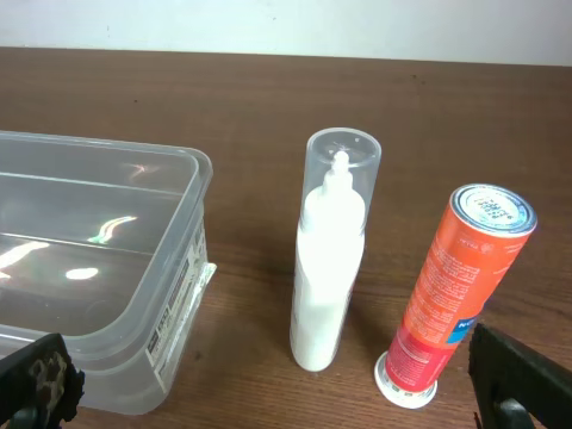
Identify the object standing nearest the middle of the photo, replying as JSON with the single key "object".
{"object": "white pump bottle with a clear cap"}
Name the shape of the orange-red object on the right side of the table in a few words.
upright cylinder
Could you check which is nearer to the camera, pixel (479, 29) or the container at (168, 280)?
container at (168, 280)
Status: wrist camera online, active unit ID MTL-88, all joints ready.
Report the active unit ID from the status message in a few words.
MTL-88
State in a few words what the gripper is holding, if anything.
nothing
